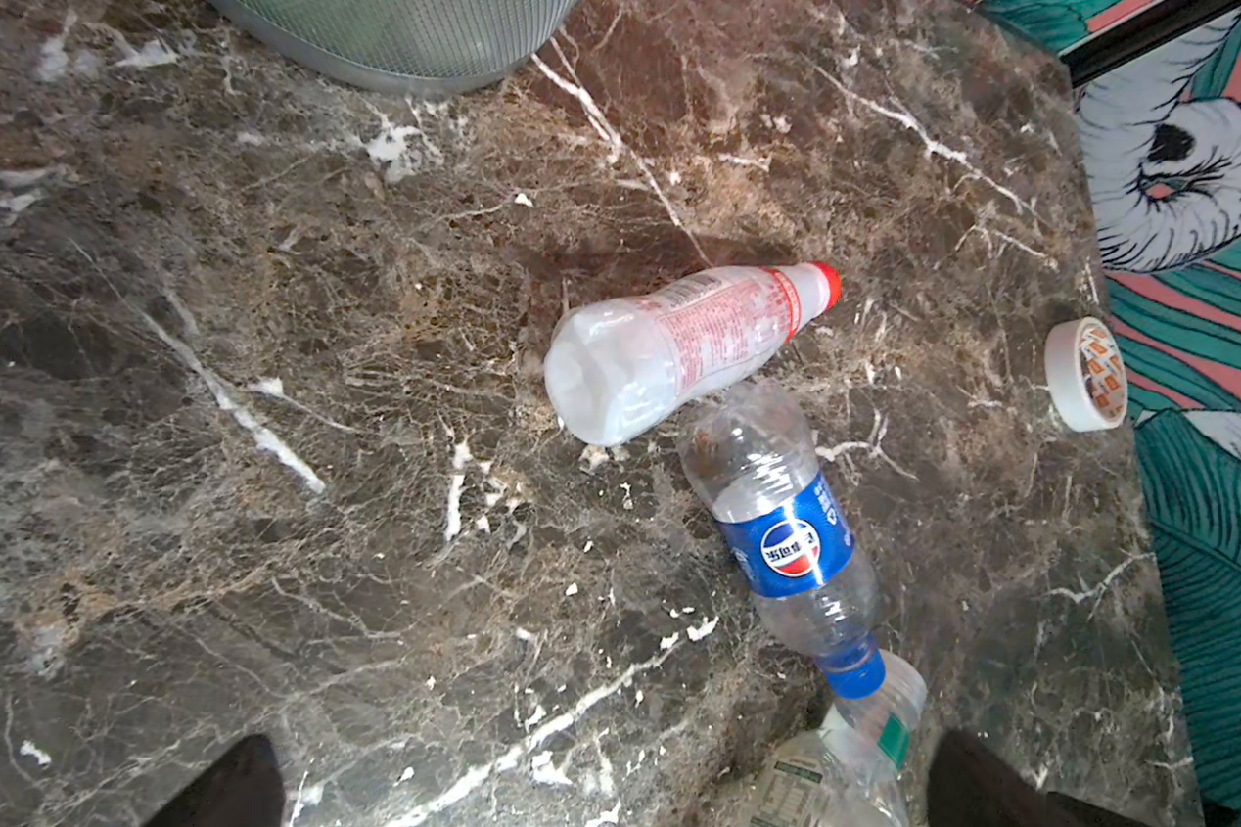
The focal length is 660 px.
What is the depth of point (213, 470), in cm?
23.8
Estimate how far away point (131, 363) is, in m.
0.230
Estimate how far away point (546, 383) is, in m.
0.289
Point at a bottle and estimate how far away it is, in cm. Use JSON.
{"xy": [647, 352], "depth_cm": 26.7}
